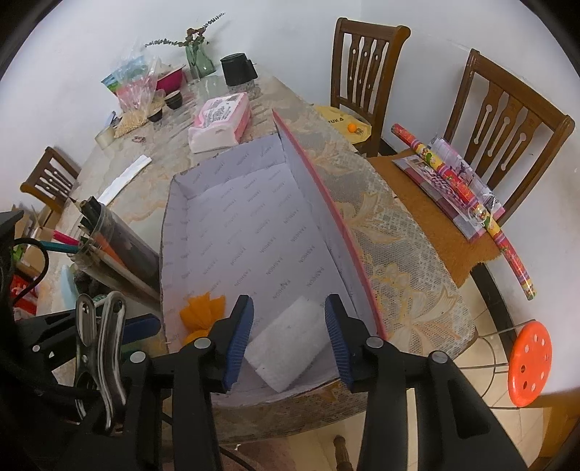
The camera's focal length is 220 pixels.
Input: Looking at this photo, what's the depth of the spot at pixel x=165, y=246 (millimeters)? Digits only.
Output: 213
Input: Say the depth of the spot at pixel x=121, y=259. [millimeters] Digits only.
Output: 152
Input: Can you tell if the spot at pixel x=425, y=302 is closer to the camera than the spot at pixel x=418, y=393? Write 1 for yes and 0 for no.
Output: 0
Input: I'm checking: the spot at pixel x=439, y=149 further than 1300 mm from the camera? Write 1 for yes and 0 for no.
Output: 0
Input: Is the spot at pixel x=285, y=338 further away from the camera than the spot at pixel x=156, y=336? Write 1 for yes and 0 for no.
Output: 0
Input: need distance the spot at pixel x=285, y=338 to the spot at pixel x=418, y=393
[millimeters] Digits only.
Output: 123
